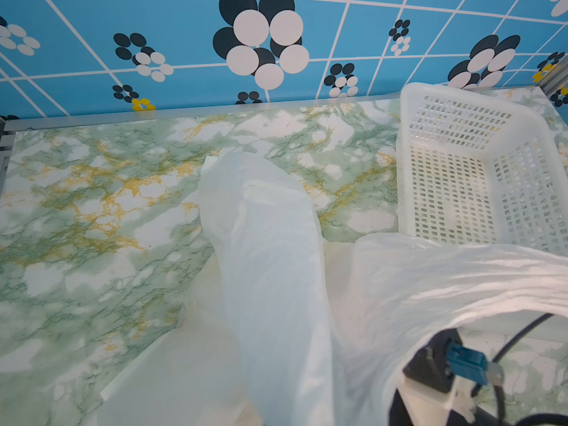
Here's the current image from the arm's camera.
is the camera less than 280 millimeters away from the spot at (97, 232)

no

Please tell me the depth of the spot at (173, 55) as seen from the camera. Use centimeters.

41.8 centimeters

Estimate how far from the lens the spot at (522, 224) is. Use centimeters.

40.2 centimeters

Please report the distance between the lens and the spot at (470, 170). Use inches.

18.7 inches

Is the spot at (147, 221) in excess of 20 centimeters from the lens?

yes

